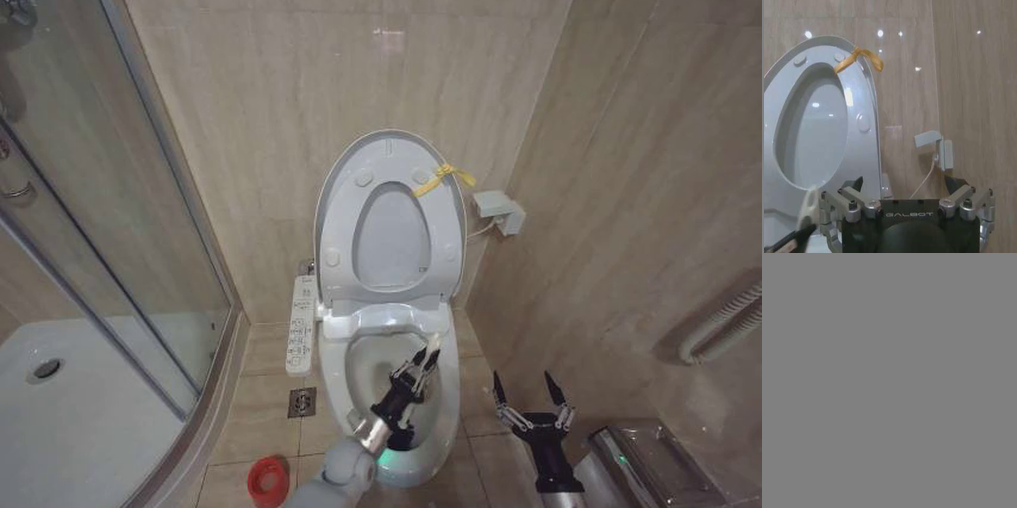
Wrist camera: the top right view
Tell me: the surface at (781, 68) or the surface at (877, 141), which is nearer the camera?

The surface at (877, 141) is the nearer one.

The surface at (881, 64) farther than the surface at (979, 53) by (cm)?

Approximately 13.1 cm.

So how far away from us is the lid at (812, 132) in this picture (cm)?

It's 55.3 cm away.

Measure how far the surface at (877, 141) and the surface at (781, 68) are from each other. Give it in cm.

Roughly 39.1 cm in a straight line.

